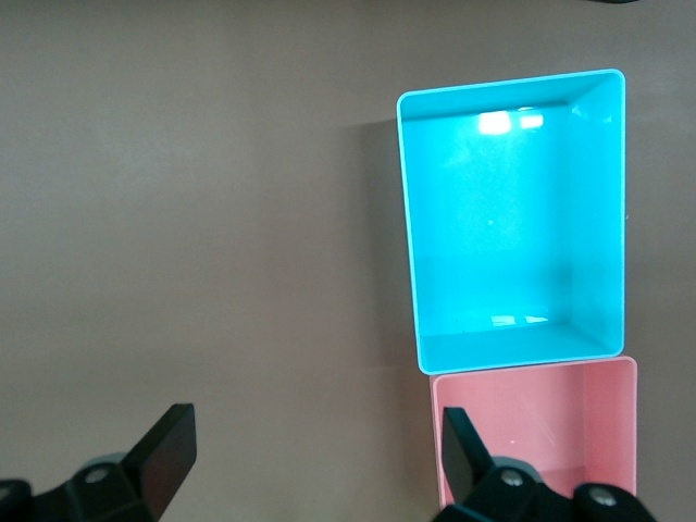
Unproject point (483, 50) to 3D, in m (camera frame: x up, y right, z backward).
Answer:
(0.271, 0.169, -0.532)

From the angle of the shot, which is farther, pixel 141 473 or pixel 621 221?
pixel 621 221

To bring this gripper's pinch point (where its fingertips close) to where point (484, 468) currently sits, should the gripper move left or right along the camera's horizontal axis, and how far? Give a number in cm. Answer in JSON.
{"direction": "right", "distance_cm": 4.7}

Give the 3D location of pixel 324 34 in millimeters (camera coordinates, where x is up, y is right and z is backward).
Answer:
(291, -33, -532)

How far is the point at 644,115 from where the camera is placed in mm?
542

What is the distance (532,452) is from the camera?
24.51 inches

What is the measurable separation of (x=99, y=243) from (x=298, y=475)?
446mm

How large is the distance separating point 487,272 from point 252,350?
1.144 feet

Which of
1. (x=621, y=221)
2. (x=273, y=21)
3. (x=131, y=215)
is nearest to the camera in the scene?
(x=621, y=221)

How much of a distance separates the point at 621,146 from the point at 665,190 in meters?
0.167

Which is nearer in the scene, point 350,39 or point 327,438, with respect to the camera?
point 350,39

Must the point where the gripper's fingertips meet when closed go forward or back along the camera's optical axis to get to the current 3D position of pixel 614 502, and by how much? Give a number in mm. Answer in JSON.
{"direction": "back", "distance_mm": 71}

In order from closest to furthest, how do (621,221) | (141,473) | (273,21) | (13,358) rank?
(141,473), (621,221), (273,21), (13,358)

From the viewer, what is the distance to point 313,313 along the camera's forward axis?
593 millimetres

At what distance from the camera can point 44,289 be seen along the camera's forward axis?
59.4 cm

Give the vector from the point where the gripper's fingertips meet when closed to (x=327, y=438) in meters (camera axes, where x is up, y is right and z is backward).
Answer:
(-0.202, -0.023, -0.460)

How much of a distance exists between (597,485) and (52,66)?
703 mm

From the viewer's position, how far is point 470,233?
0.571 m

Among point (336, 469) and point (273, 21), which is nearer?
point (273, 21)

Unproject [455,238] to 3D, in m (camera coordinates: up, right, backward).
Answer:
(0.033, 0.142, -0.572)

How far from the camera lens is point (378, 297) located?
1.926 ft

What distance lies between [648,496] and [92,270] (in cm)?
88.2

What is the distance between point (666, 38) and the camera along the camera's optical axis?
1.725 feet

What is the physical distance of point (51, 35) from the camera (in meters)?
0.538

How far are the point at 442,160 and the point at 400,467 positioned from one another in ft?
1.479

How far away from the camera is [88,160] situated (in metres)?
0.564

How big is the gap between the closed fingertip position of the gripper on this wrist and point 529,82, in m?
0.426
